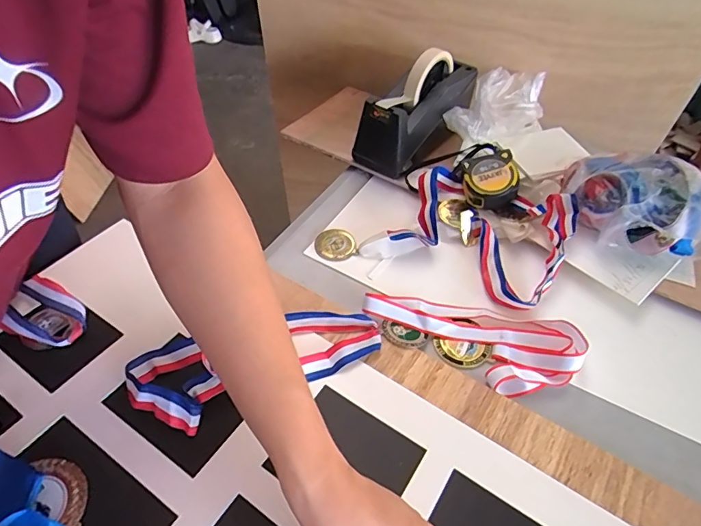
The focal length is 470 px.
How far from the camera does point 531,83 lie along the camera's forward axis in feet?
2.36

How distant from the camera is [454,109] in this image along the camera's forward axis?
25.31 inches

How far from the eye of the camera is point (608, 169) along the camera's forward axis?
54.6 centimetres

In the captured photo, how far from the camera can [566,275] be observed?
21.33 inches

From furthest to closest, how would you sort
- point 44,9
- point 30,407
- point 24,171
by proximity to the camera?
point 30,407, point 24,171, point 44,9

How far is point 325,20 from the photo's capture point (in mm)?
761

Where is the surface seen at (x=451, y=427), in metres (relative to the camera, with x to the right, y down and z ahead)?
(0.088, 0.145, 0.412)

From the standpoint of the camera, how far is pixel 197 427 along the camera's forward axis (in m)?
0.40

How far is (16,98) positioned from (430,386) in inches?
14.78

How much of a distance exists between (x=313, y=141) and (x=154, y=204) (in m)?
0.38

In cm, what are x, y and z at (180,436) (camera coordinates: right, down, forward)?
(-14.2, 14.5, 39.9)

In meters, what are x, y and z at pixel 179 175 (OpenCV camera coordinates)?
(-0.116, -0.060, 0.324)

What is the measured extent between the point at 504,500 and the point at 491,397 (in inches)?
3.53

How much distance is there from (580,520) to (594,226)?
0.34m

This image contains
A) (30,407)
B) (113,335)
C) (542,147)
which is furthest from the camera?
(542,147)

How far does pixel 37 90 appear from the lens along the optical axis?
0.26 m

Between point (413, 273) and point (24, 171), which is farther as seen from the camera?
point (413, 273)

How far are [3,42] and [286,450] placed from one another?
0.26 meters

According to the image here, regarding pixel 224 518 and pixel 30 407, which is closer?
pixel 224 518

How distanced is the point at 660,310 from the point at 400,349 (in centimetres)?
30.8

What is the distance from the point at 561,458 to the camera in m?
0.40

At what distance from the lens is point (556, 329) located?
0.49 metres

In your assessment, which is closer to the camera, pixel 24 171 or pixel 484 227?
pixel 24 171
